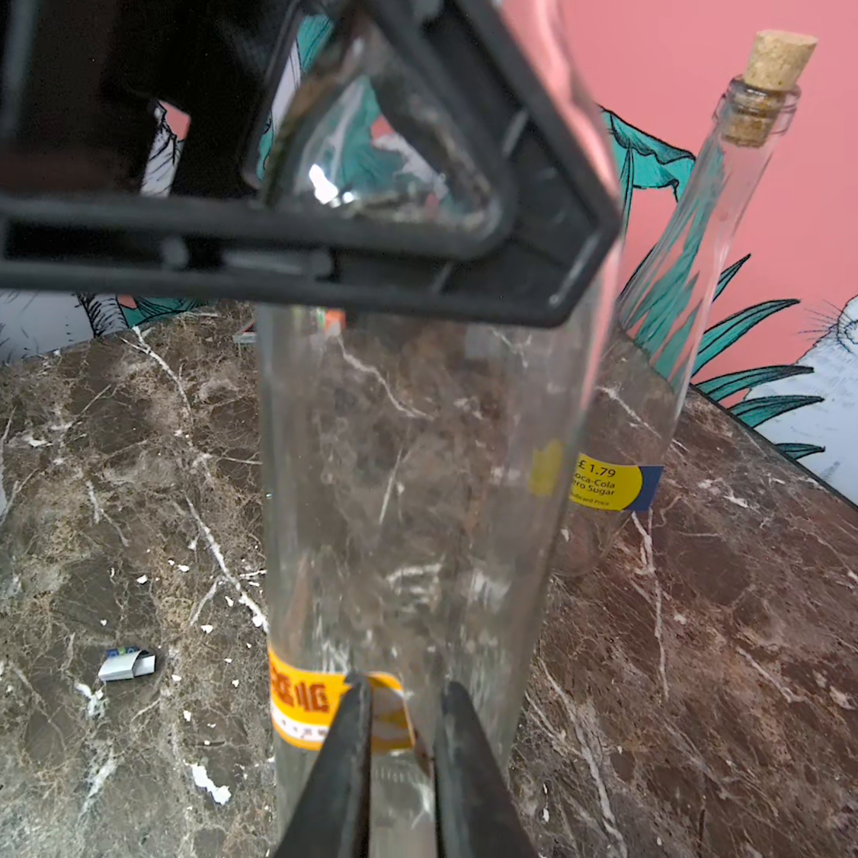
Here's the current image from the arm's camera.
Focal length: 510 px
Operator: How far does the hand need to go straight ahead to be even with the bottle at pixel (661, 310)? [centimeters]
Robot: 20.5 cm.
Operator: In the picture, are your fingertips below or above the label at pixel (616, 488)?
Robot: Below.
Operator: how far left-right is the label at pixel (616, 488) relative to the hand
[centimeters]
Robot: 13.7 cm right.
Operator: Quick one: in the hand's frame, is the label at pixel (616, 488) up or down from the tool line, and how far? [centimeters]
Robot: 9.9 cm down.
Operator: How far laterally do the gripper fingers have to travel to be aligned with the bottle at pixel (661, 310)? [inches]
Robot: 5.4 in right.
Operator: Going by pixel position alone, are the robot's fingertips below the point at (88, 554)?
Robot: Yes.
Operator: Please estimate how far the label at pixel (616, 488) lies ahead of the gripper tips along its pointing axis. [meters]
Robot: 0.213 m.
